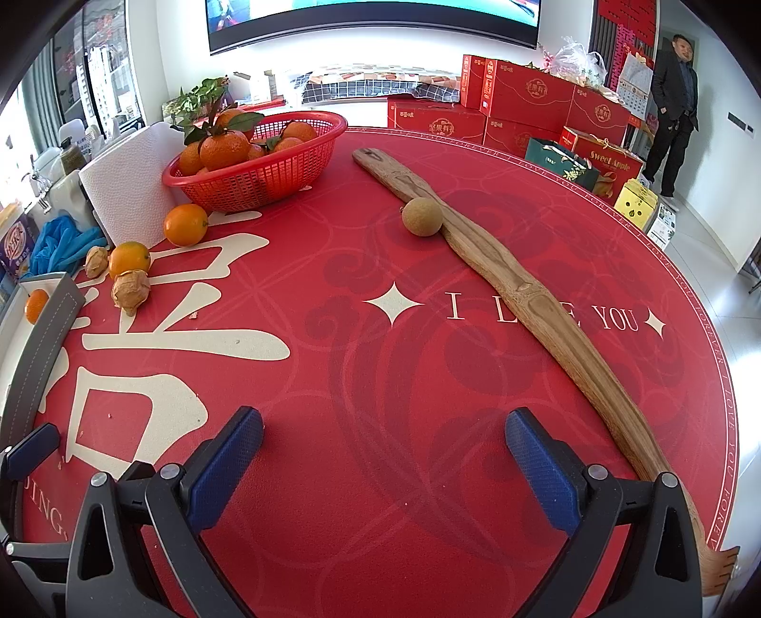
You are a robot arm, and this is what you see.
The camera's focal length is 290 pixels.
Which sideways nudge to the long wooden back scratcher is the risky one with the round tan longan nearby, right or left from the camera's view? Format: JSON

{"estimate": "left"}

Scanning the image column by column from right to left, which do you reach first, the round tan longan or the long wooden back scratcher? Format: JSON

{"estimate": "the long wooden back scratcher"}

